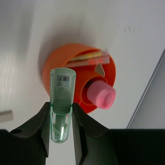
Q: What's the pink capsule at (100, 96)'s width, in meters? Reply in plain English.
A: From the image, the width of the pink capsule at (100, 96) is estimated at 0.047 m.
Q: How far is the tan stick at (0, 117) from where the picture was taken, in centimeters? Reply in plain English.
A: From where the picture was taken, the tan stick at (0, 117) is about 31.1 cm away.
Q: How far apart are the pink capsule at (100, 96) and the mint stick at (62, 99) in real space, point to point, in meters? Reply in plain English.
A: The 3D distance between the pink capsule at (100, 96) and the mint stick at (62, 99) comes to 0.105 m.
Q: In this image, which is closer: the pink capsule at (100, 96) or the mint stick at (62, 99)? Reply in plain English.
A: Of the mint stick at (62, 99) and the pink capsule at (100, 96), the one nearer the lens is the mint stick.
